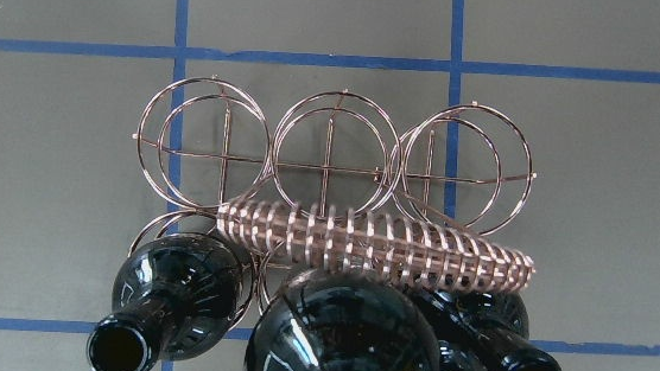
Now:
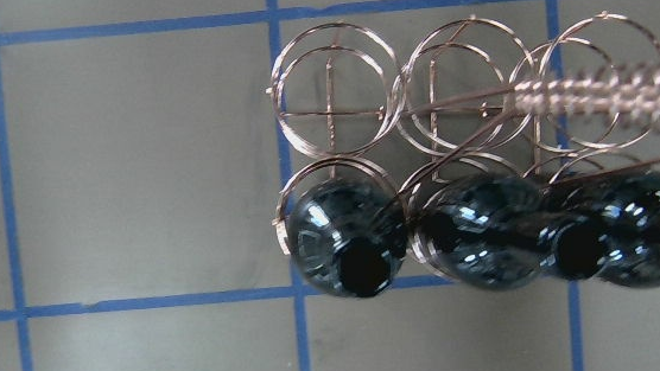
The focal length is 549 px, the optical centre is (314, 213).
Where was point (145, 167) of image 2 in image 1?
[31, 186]
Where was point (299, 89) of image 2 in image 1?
[197, 129]
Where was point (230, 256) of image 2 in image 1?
[105, 287]
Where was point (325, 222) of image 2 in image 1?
[149, 279]
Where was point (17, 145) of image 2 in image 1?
out of view
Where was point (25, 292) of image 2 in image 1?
out of view
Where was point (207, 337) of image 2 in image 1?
[70, 366]
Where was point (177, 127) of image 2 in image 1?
[69, 150]
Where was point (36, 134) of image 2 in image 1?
out of view
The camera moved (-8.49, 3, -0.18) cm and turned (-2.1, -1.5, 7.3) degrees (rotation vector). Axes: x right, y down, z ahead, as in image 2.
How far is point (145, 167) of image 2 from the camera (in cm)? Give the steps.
Match in image 1: (31, 186)
Lens distortion: small
With the camera's turn undone = (31, 186) rotated by (2.1, 1.5, -7.3) degrees = (46, 201)
Parallax in x = 46 − 145 = -99 px
Pixels from centre = 46 − 314 = -268 px
Depth = (focal length × move right − pixels from centre × move ahead) / parallax = (549 × (-8.49) − (-268) × (-0.18)) / (-99) = (-4661.01 − 48.24) / (-99) = -4709.25 / (-99) = 47.6 cm
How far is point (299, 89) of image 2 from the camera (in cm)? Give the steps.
Match in image 1: (197, 129)
Lens distortion: small
With the camera's turn undone = (197, 129) rotated by (2.1, 1.5, -7.3) degrees = (200, 124)
Parallax in x = 200 − 299 = -99 px
Pixels from centre = 200 − 314 = -114 px
Depth = (focal length × move right − pixels from centre × move ahead) / parallax = (549 × (-8.49) − (-114) × (-0.18)) / (-99) = (-4661.01 − 20.52) / (-99) = -4681.53 / (-99) = 47.3 cm
